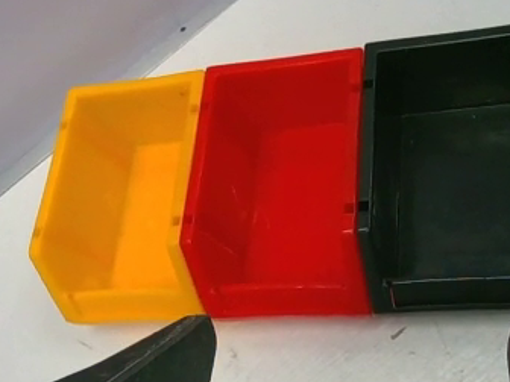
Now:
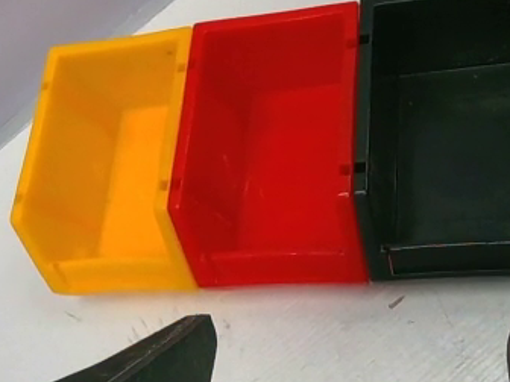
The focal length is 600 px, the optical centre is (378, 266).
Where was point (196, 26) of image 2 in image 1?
[208, 69]
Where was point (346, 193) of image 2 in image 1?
[350, 230]
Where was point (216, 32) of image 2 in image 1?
[227, 75]
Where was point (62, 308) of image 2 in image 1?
[75, 337]
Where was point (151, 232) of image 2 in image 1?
[161, 264]
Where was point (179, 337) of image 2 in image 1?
on the gripper
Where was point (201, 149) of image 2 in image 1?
[211, 186]
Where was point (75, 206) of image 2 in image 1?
[89, 239]
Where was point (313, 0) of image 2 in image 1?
[319, 43]
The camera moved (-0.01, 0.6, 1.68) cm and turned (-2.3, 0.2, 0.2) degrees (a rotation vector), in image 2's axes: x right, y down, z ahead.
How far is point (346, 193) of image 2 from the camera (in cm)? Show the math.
Same point in image 1: (350, 230)
Lens distortion: small
Corrected for the turn = (350, 230) rotated by (2.3, -0.2, -0.2) degrees = (348, 206)
Shift in y = 206 − 193 = 13 px
Pixels from centre = 206 − 266 = -60 px
Depth = (focal length × move down − pixels from centre × move ahead) / shift = (600 × 0.6 − (-60) × 1.68) / 13 = (360 − (-100.8)) / 13 = 460.8 / 13 = 35.4 cm
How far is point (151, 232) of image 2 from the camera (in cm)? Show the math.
Same point in image 1: (161, 264)
Lens distortion: small
Corrected for the turn = (161, 264) rotated by (2.3, -0.2, -0.2) degrees = (158, 241)
Shift in y = 241 − 232 = 9 px, too small to triangulate
Depth by eye ≈ 46.3 cm
